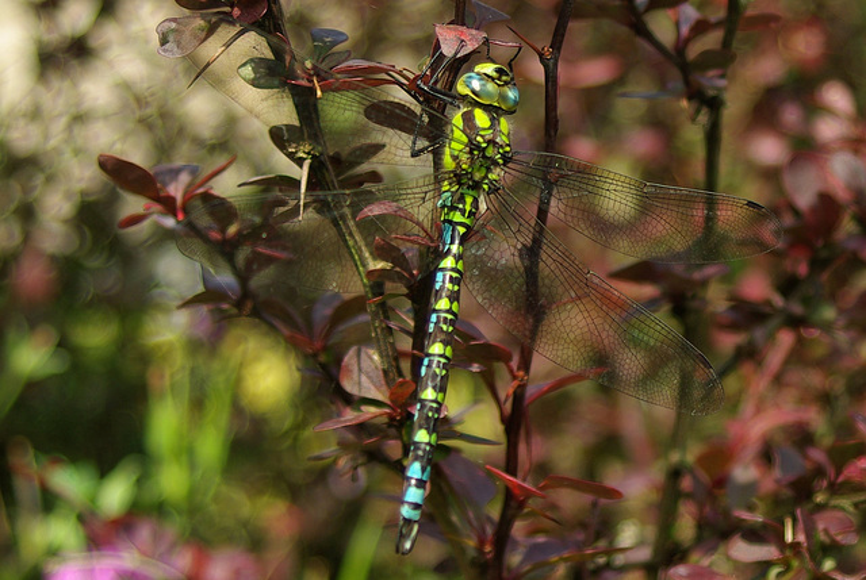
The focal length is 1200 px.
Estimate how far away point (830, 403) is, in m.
0.218
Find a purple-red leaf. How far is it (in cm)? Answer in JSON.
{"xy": [581, 487], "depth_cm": 14.7}
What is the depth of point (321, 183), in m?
0.157
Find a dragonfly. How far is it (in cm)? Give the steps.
Location: (470, 223)
Edge pixels: (161, 34), (719, 380)
Span in pixels = sqrt((719 - 161)**2 + (380 - 34)**2) = 657 px
Physical span ~ 9.4 cm
Distance from the camera = focal length * physical span / span in pixels = 1200 * 9.4 / 657 = 17.2 cm
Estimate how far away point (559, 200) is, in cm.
18.5
